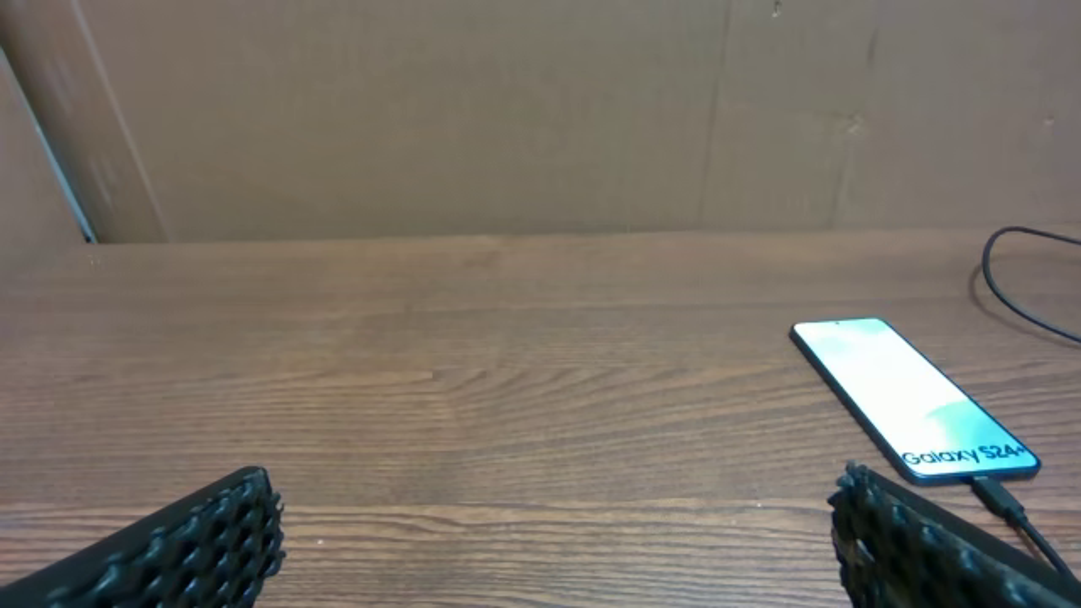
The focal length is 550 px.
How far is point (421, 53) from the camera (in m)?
0.533
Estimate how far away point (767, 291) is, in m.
0.490
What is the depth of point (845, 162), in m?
0.573
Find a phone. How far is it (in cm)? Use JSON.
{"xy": [939, 438], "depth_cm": 32.0}
